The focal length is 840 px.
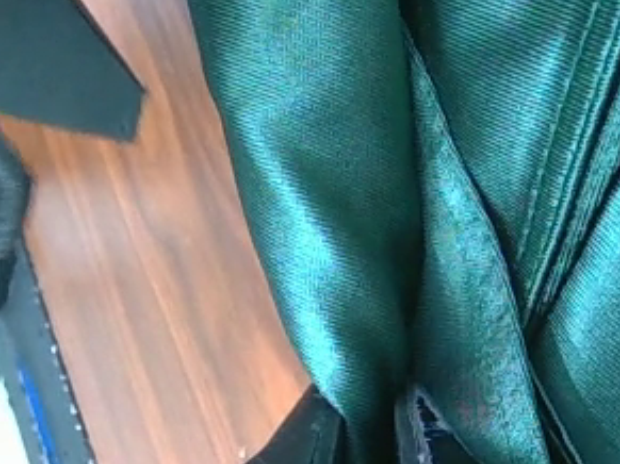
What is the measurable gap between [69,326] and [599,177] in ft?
0.976

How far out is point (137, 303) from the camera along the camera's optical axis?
0.281 metres

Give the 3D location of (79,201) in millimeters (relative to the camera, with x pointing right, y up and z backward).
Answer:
(-84, 11, -319)

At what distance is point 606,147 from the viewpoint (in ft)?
0.352

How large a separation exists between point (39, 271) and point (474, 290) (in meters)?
0.307

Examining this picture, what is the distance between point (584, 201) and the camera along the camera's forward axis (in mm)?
111

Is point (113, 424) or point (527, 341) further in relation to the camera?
point (113, 424)

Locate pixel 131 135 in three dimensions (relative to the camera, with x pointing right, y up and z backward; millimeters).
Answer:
(-39, 21, -188)

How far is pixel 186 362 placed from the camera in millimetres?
253

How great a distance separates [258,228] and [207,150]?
3.21 inches

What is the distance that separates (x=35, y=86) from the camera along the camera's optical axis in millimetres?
183

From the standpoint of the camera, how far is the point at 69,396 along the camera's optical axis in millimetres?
381

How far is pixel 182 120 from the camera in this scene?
22.8 centimetres

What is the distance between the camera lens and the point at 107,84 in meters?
0.184

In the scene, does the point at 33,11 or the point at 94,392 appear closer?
the point at 33,11

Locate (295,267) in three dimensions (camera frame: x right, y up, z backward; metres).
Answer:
(-0.002, -0.006, -0.132)

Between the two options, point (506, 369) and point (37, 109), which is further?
point (37, 109)

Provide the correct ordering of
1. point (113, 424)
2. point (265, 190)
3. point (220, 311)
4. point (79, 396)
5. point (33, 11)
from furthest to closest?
1. point (79, 396)
2. point (113, 424)
3. point (220, 311)
4. point (33, 11)
5. point (265, 190)

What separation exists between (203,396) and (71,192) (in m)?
0.119

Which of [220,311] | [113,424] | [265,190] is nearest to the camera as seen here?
[265,190]

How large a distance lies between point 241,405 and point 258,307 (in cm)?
3.4

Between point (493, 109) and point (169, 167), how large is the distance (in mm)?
134

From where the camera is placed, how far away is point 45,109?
185 millimetres
